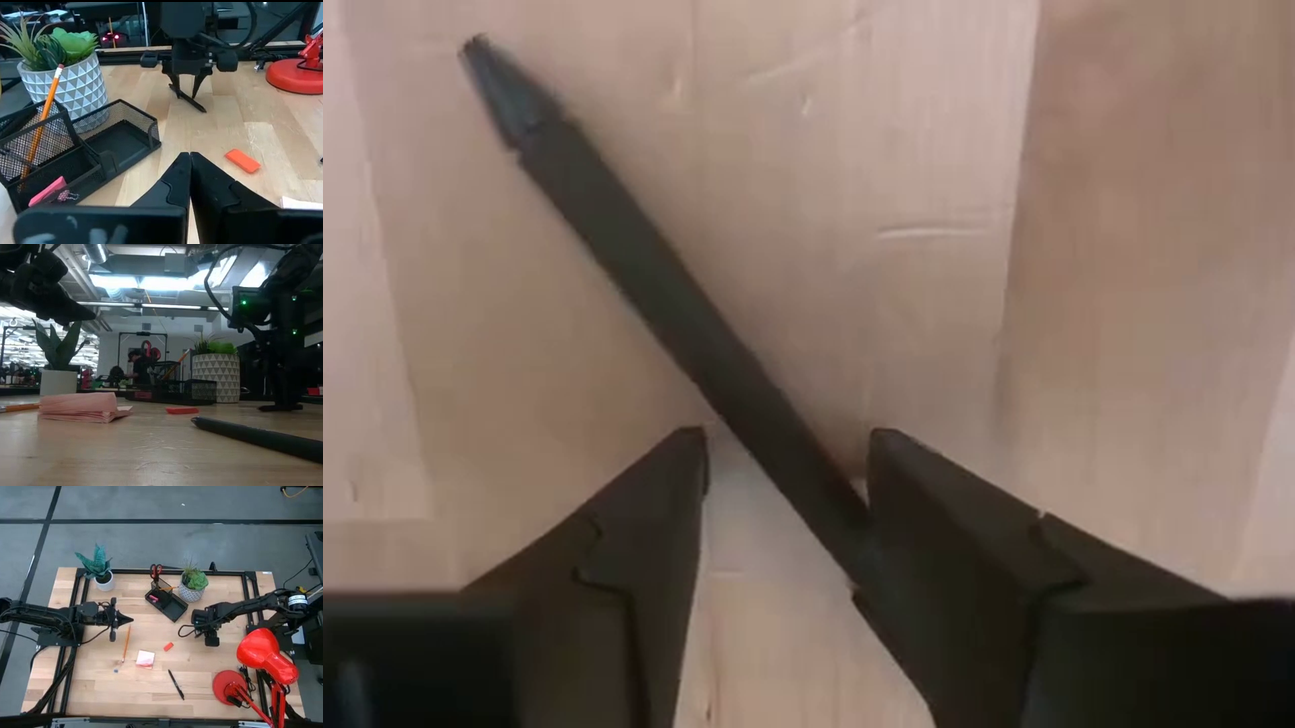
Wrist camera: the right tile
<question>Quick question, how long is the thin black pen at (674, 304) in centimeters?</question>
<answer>9 cm.</answer>
